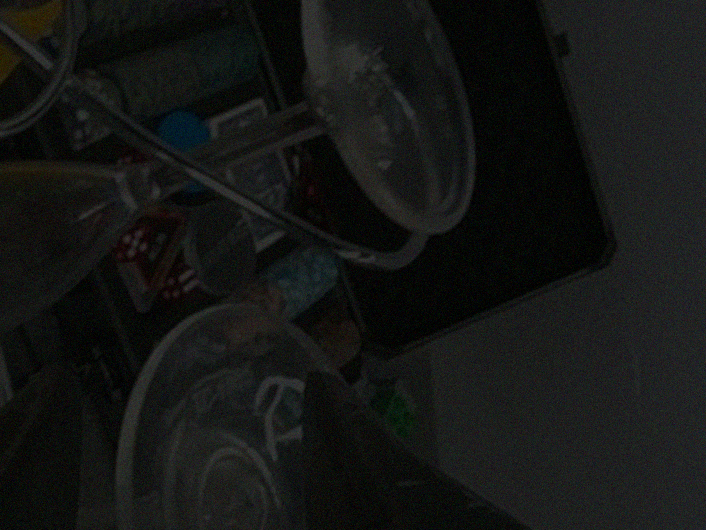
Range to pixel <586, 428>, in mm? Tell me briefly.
Around 866 millimeters.
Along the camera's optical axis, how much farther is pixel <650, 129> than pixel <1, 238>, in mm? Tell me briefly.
Roughly 596 millimeters.
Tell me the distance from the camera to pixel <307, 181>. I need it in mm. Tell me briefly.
Roughly 681 millimeters.
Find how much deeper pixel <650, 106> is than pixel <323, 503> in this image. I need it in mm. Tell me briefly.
758 millimeters farther.
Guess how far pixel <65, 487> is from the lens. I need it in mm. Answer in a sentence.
It's roughly 123 millimeters from the lens.
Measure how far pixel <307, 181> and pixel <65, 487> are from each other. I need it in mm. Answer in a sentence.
I get 564 millimeters.
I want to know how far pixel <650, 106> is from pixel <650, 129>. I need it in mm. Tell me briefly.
Close to 20 millimeters.
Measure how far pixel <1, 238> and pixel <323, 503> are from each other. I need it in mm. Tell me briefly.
About 190 millimeters.
